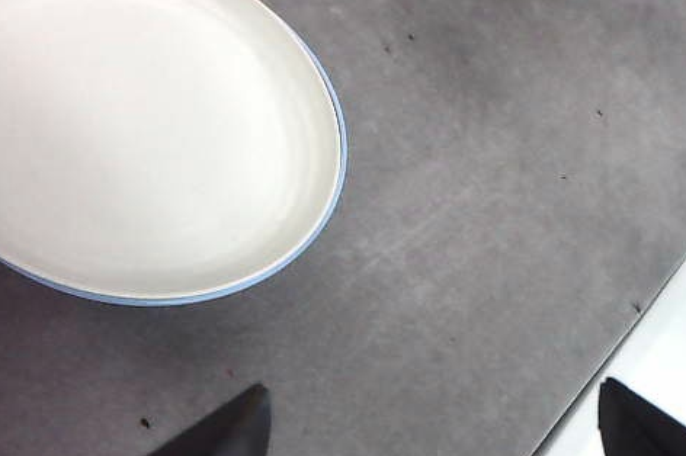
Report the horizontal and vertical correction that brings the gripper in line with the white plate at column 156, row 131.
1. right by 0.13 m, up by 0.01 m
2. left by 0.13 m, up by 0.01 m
2.
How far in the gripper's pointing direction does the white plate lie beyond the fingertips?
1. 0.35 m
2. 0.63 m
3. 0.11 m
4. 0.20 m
4.
